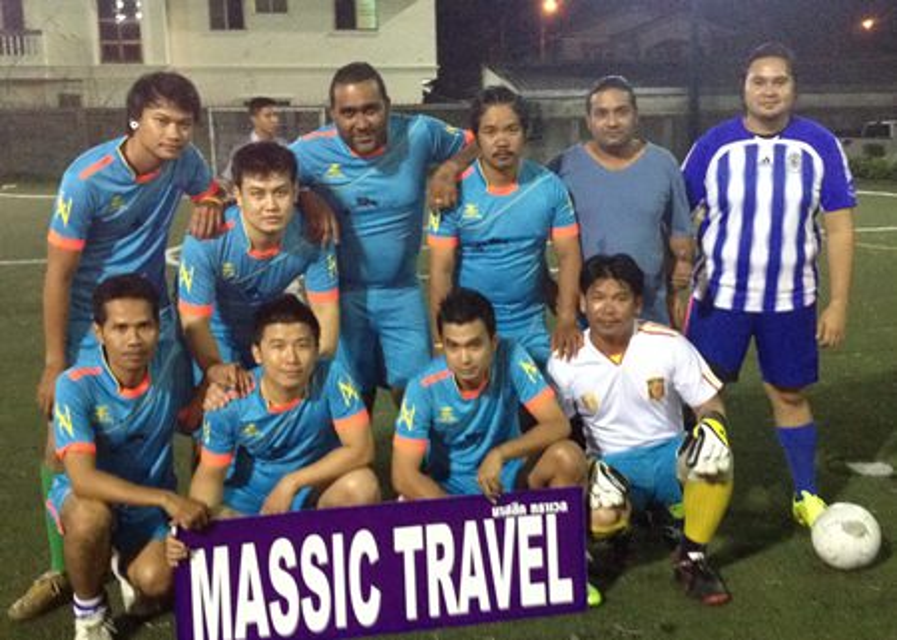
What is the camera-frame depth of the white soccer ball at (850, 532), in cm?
378.5
